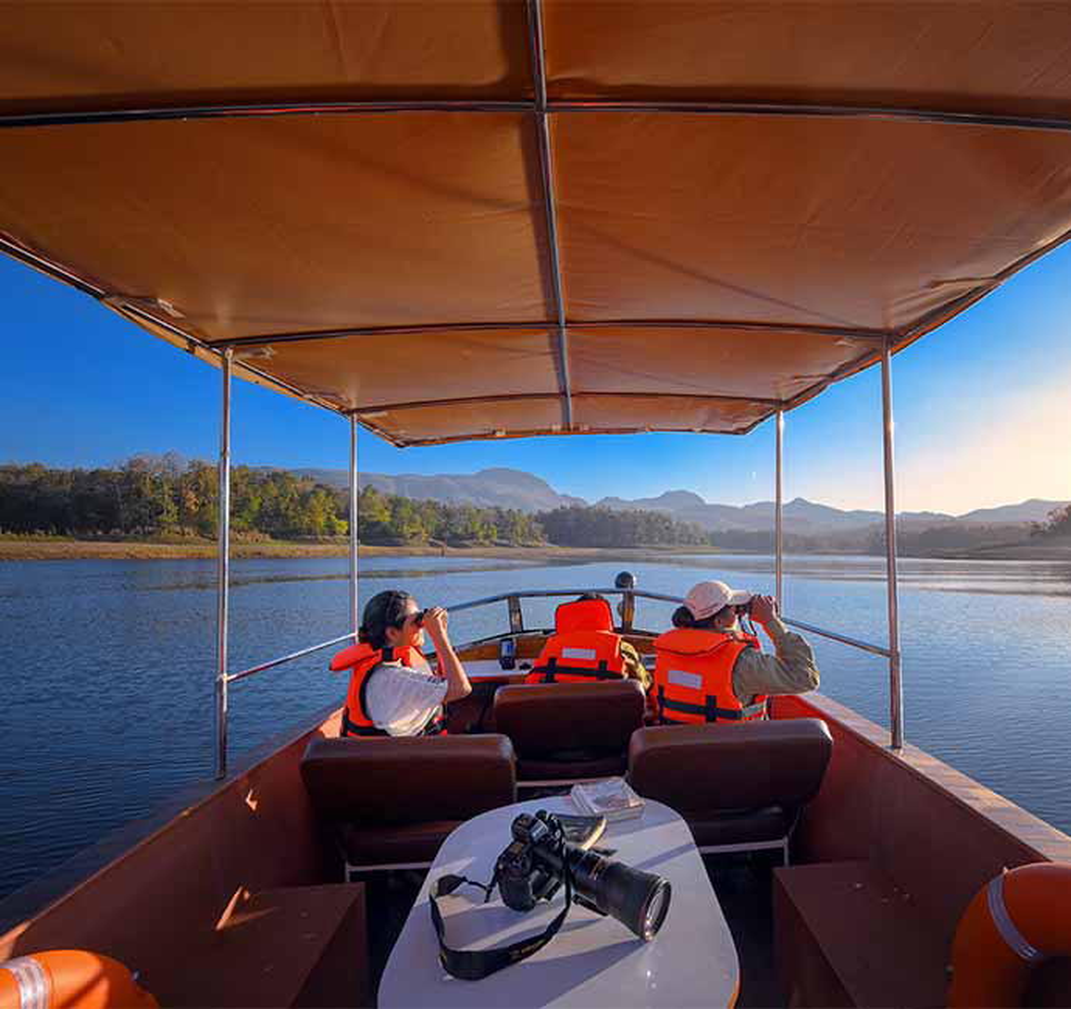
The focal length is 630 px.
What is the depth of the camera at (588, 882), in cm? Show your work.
Edge pixels: (498, 857), (671, 900)
Real size ≈ 32.6 cm
Size in the image = sqrt((671 - 498)^2 + (900 - 857)^2) = 178 px
Distance from the camera = focal length * real size / size in the image = 630 * 32.6 / 178 = 115.4 cm
